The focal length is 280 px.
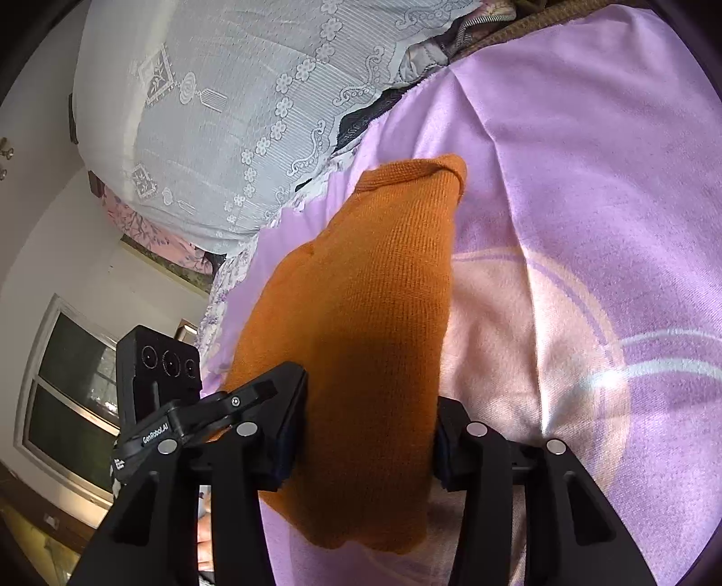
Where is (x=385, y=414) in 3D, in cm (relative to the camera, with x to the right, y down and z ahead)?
(0.7, 3.4, 8.3)

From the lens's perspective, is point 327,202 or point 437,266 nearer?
point 437,266

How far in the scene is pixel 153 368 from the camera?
0.162 metres

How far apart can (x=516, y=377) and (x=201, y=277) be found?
192.6cm

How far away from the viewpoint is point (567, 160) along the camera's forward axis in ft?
0.328

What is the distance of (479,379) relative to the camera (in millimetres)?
91

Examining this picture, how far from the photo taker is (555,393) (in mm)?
67

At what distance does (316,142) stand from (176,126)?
1.364 feet

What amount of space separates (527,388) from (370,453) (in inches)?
2.12

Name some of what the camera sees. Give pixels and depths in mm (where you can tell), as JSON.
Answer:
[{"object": "lilac blanket", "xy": [586, 189], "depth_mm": 88}, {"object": "window", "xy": [67, 387]}, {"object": "white lace-patterned cloth", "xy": [216, 116]}]

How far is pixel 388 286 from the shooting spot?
0.100 metres

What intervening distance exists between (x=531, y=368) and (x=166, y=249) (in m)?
1.788

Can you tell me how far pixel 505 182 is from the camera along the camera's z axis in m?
0.130

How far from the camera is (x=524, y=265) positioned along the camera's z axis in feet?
0.327

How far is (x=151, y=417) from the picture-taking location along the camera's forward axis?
10.8cm

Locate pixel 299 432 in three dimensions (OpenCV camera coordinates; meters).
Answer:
(-0.023, 0.045, 0.091)

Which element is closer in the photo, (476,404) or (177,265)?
(476,404)

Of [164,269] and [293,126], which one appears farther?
[164,269]
